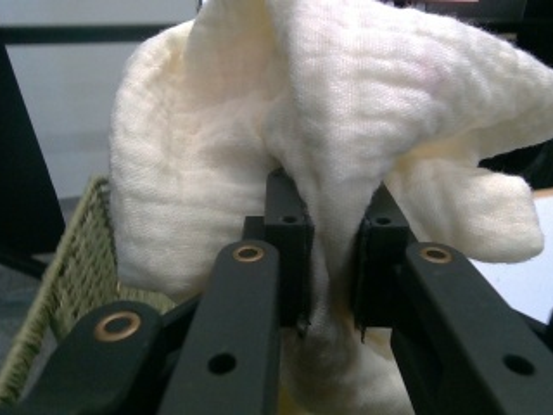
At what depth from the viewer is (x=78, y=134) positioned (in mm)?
1519

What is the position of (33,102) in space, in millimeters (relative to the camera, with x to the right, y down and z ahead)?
(-890, -385, 1416)

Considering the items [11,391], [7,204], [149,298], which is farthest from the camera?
[7,204]

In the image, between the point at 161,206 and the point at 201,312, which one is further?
the point at 161,206

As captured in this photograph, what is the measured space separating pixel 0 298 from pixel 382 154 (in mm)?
1406

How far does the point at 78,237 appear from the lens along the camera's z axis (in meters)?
0.280

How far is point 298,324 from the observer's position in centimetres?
8.9

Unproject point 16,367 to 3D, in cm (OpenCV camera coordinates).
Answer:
(-12.4, 7.6, 18.4)

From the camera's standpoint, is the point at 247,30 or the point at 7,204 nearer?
the point at 247,30

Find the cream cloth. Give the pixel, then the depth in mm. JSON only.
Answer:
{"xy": [336, 130], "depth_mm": 86}

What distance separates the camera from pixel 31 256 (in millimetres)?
1132

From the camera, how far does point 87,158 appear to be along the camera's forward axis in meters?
1.577

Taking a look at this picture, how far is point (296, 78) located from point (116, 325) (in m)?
0.064

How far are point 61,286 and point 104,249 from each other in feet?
0.324

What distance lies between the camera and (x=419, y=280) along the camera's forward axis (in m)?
0.069

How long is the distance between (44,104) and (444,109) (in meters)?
1.651

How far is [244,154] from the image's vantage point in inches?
4.60

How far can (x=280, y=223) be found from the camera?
0.270 feet
